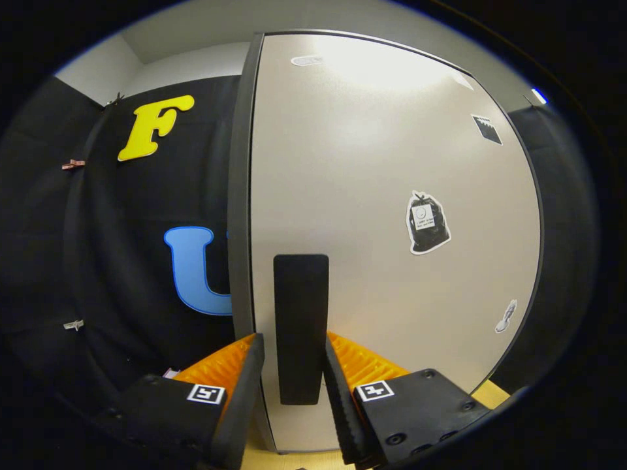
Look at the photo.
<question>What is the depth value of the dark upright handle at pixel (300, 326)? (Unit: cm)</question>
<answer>I'd estimate 11.3 cm.</answer>
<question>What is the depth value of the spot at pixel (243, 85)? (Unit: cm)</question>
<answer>I'd estimate 14.9 cm.</answer>
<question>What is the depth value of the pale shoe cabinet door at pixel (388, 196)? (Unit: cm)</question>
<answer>I'd estimate 15.0 cm.</answer>
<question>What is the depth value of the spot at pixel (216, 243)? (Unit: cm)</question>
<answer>I'd estimate 55.2 cm.</answer>
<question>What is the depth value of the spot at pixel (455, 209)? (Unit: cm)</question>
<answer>I'd estimate 15.4 cm.</answer>
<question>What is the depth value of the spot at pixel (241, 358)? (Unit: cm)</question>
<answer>I'd estimate 9.7 cm.</answer>
